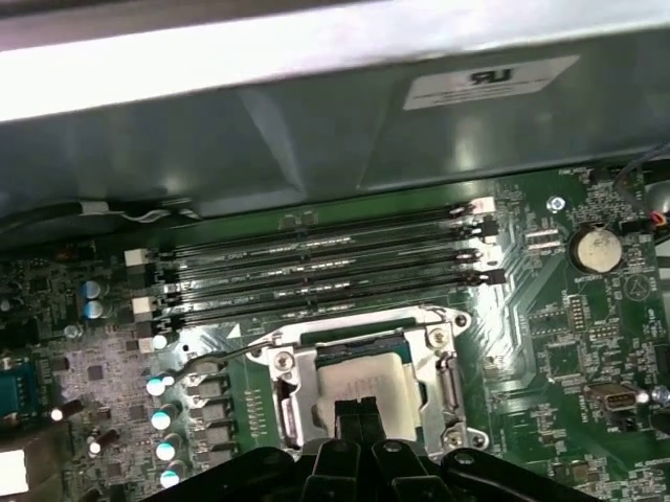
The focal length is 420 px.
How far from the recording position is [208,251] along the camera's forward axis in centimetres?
18.8

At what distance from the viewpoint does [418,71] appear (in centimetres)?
7.2

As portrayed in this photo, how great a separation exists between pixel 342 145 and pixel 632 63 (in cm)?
6.6

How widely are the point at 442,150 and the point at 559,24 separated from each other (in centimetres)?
6.7

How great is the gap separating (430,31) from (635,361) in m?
0.197

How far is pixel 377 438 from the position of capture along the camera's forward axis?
0.123 meters

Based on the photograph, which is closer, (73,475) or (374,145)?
(374,145)

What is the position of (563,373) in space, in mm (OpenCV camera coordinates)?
(107, 55, 190)

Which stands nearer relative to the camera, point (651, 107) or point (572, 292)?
point (651, 107)

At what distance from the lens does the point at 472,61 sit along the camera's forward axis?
71 mm

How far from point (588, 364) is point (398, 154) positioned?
0.466ft

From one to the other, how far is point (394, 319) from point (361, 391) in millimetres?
35

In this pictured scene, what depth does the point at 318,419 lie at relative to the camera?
0.179 m

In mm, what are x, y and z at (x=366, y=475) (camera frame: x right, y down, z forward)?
(9, 56, 105)

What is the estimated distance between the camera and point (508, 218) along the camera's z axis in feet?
0.628

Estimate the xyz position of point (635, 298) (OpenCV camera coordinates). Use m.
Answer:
(0.141, 0.020, 0.191)

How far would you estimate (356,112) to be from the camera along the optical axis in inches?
3.48

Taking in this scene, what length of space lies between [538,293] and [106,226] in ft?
0.640

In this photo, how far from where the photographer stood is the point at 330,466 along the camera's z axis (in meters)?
0.100

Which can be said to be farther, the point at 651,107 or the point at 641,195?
the point at 641,195

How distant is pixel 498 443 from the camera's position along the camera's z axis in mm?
190
